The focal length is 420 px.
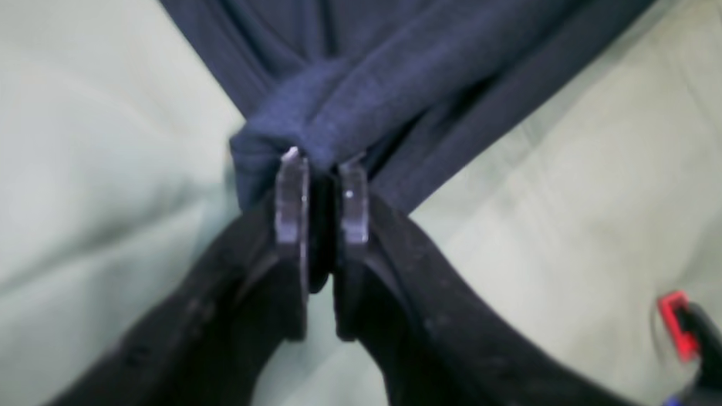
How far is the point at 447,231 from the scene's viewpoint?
0.240 metres

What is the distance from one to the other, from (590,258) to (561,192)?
43 millimetres

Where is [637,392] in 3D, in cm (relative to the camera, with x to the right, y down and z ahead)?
(15.9, 10.9, 25.0)

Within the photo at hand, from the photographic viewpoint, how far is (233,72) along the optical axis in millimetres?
205

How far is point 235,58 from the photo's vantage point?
0.669 feet

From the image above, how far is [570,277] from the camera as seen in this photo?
10.06 inches

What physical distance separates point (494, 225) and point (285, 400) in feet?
0.488

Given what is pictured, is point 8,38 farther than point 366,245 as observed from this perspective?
Yes

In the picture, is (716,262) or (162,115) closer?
(162,115)

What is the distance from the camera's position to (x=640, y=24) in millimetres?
309

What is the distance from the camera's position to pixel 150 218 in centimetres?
19.4

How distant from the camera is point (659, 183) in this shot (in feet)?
0.944

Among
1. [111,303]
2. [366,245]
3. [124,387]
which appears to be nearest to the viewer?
[124,387]

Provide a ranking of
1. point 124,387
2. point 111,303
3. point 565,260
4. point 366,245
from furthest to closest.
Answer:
point 565,260 > point 111,303 > point 366,245 > point 124,387

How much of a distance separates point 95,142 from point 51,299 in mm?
76

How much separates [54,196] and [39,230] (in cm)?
1.7

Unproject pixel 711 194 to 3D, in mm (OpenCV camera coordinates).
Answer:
(234, -5, 299)

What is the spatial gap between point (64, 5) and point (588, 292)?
32.6 centimetres

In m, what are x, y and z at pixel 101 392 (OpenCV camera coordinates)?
(-0.034, 0.025, 0.052)

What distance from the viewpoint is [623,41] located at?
0.302 m

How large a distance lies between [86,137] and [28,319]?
0.286ft

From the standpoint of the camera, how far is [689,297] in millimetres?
278

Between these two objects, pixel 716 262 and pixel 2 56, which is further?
pixel 716 262
